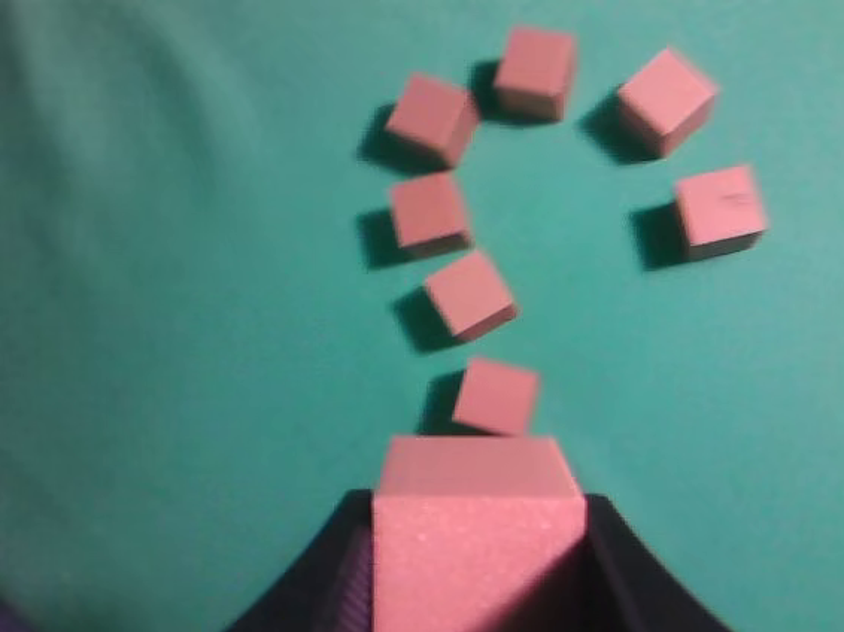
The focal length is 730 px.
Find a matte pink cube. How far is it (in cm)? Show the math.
Position in the image: (477, 514)
Endpoints: (375, 565), (577, 565)
Apparent size = 577 - 375 = 202 px
Real size ≈ 2.9 cm
Distance from the camera = focal length * real size / apparent size = 730 * 2.9 / 202 = 10.5 cm
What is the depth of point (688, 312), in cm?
33.7
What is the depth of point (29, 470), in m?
0.373
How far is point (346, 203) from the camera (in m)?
0.370
